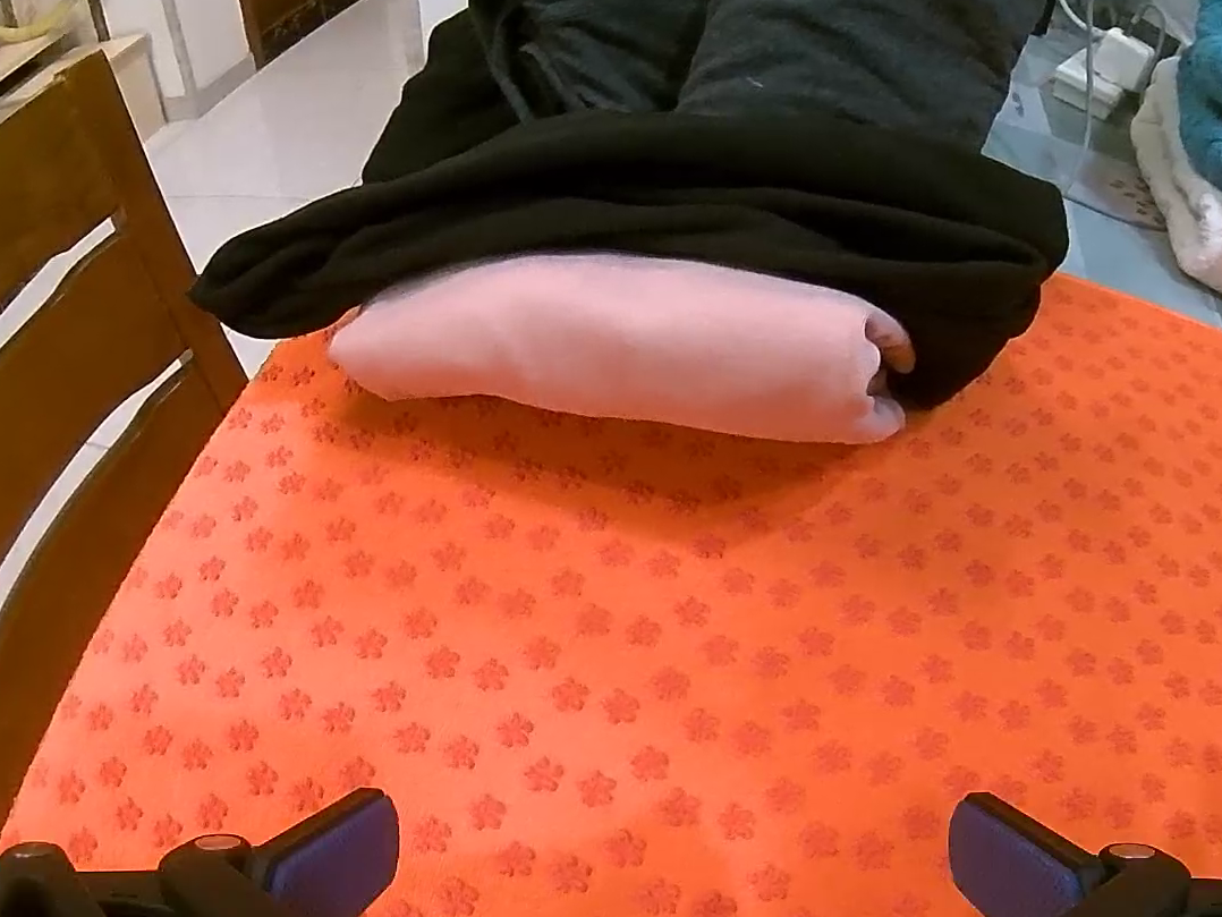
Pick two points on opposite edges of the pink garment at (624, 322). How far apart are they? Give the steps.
Actual span ≈ 5.2 cm
Endpoints: (614, 419), (631, 257)
Apparent span = √((631 - 614)² + (419 - 257)²) = 163 px
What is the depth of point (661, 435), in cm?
30.1
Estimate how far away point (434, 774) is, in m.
0.229
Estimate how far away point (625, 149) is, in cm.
24.4
